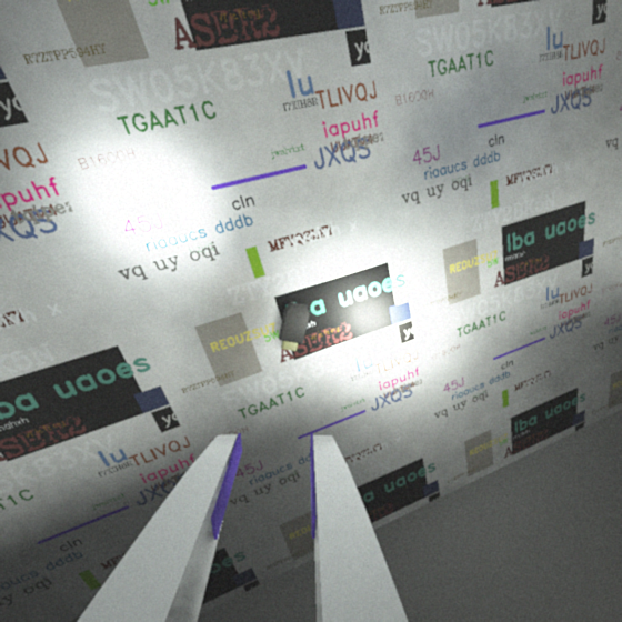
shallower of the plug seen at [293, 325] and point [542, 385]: The plug seen at [293, 325]
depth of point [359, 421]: 23.7 centimeters
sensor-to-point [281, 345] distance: 19.8 centimeters
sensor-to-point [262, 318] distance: 19.4 centimeters
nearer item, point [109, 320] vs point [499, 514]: Point [109, 320]
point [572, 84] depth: 21.0 centimeters
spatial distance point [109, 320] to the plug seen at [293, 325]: 12.6 centimeters
